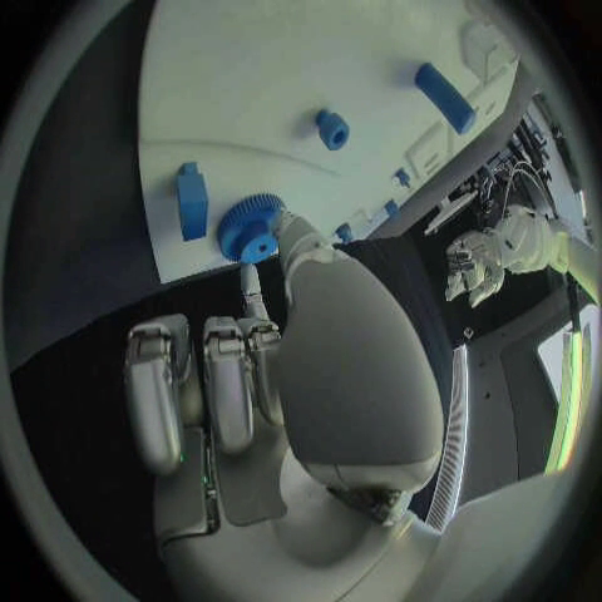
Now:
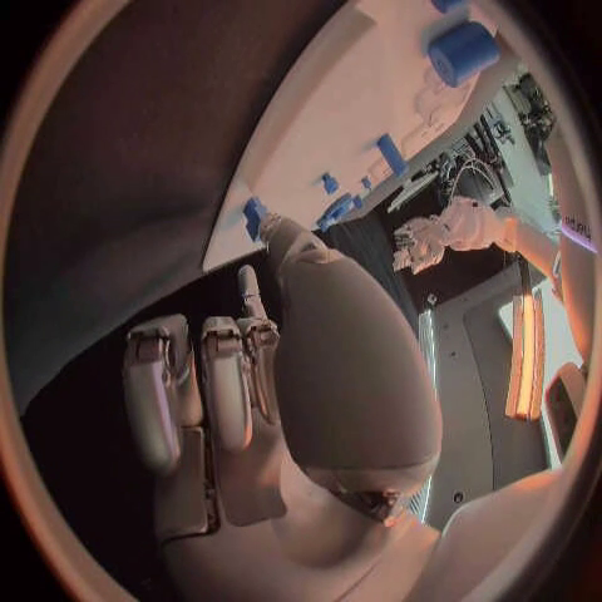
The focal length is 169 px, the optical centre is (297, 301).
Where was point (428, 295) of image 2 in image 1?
[465, 328]
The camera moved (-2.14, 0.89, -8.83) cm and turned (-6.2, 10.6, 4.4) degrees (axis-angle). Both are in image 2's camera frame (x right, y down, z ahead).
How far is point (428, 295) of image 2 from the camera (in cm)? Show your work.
Match in image 1: (465, 328)
Lens distortion: too large to triangulate
Depth by eye ~ 250.1 cm
